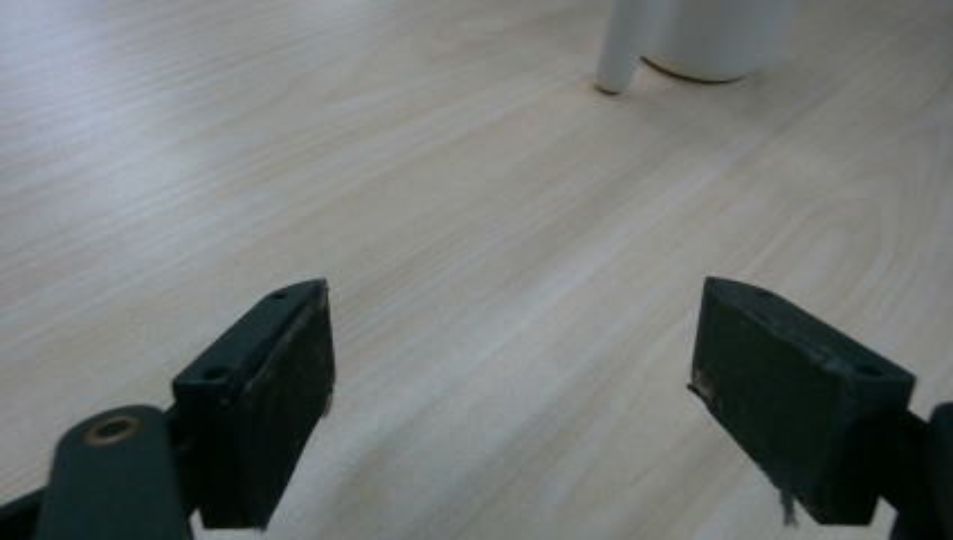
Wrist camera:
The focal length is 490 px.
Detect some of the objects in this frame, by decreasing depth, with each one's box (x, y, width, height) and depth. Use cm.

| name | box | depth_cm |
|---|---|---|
| white cylindrical container | [643, 0, 157, 81] | 22.3 |
| white cylindrical container | [596, 0, 69, 94] | 19.8 |

